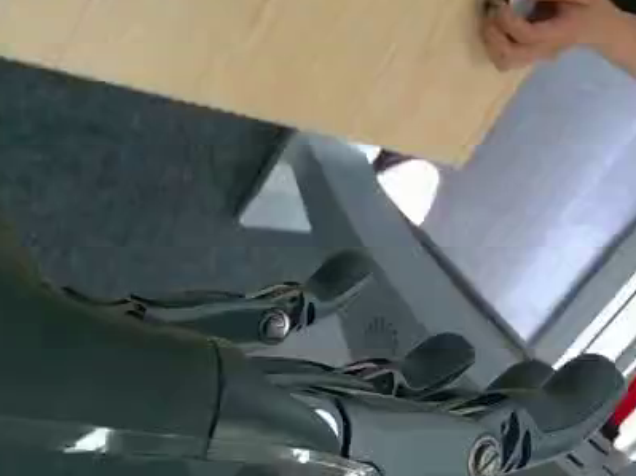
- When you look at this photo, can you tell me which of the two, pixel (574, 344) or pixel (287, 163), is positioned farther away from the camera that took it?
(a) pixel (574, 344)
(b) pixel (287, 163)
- a
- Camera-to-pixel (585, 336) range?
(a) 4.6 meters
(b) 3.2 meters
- b
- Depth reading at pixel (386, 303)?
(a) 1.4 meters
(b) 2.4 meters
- a
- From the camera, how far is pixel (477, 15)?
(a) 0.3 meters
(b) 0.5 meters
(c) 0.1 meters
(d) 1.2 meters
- b
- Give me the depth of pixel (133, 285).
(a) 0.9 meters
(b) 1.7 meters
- b
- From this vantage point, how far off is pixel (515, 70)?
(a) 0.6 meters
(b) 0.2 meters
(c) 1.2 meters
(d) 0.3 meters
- a
